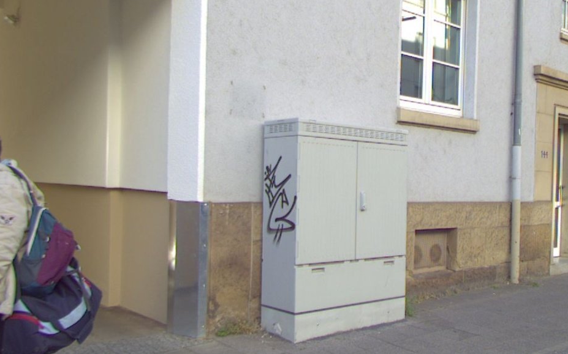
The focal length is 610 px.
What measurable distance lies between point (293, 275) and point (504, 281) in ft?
13.1

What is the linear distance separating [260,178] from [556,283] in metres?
4.68

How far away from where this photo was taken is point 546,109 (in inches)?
338

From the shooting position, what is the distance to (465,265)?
292 inches

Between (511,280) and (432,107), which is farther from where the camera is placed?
(511,280)

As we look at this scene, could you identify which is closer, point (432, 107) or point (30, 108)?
point (432, 107)

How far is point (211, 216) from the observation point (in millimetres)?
5184

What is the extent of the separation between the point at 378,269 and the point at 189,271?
1.76 metres

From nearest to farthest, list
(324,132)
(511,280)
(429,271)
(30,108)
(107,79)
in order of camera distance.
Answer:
(324,132) < (107,79) < (429,271) < (511,280) < (30,108)

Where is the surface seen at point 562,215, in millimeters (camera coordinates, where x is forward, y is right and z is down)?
(9847, 4720, 626)

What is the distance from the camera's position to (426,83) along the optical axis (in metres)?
7.24

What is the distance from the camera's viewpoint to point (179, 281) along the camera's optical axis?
5316 millimetres

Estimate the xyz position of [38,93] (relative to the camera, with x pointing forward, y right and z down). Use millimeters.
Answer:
(8214, -3112, -1030)

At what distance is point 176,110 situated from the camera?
5404 mm

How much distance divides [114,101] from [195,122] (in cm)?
160

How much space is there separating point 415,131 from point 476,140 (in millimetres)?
1188

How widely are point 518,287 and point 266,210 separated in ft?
12.6

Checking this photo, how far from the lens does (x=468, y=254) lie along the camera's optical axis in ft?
24.4

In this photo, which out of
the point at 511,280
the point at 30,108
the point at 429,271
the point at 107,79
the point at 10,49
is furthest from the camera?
the point at 10,49

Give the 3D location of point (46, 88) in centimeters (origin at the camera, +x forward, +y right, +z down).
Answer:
(797, -293, -105)

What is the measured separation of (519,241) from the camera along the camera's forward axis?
26.1 ft

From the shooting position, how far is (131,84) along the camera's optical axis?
20.6 ft

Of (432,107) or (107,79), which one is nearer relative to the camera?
(107,79)
